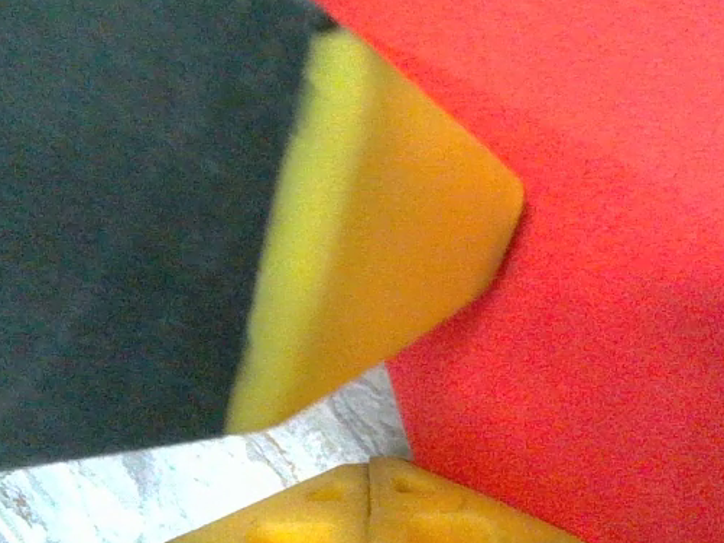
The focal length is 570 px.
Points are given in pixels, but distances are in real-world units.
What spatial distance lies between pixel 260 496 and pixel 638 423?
0.076 meters

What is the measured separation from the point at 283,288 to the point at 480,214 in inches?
1.05

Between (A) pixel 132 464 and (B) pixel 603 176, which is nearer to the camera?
(B) pixel 603 176

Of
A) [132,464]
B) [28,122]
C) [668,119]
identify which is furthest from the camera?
[132,464]

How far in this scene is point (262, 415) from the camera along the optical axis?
0.050 metres

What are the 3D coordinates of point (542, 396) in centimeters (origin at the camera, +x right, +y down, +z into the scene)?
(2.4, 1.7, 7.6)

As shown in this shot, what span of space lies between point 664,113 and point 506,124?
1.8 centimetres

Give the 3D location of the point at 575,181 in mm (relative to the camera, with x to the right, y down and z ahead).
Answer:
(26, -11, 69)

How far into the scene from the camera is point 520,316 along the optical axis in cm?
7.6

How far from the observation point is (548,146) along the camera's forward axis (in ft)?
0.230

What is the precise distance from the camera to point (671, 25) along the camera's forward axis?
0.199 ft

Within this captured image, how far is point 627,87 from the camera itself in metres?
0.064

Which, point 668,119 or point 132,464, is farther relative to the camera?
point 132,464

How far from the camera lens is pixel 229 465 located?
0.118 m

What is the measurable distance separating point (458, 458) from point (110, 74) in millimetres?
71

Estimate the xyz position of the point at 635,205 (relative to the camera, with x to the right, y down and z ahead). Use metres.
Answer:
(0.032, -0.008, 0.066)

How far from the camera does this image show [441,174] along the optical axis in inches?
2.06

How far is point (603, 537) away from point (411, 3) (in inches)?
3.03

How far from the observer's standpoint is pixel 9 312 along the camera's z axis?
0.042 metres

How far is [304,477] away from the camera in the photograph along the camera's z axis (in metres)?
0.106

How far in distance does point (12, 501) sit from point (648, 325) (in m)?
0.207

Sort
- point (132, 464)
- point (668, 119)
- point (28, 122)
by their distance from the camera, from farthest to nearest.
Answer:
point (132, 464) → point (668, 119) → point (28, 122)

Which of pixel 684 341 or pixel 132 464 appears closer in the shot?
pixel 684 341
